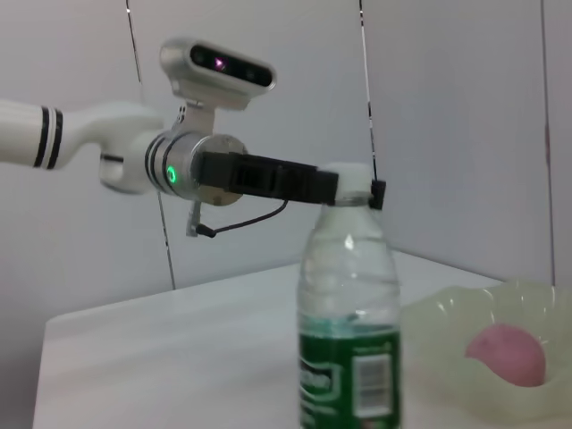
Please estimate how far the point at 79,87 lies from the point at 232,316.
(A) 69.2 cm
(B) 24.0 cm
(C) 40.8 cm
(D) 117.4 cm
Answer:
C
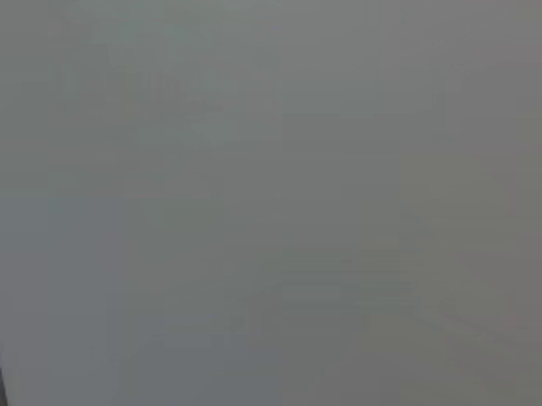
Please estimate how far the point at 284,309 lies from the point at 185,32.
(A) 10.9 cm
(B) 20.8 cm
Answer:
A
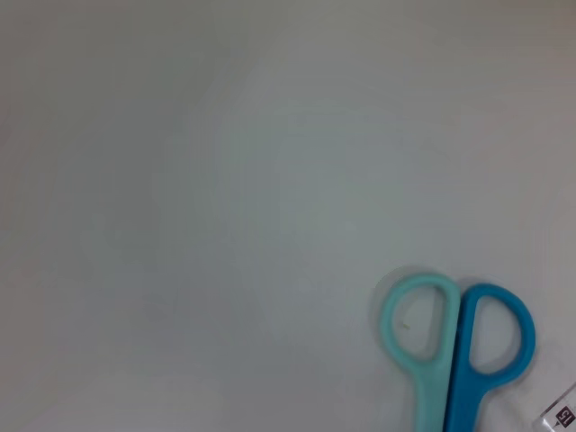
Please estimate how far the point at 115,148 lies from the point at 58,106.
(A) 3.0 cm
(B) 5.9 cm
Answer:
A
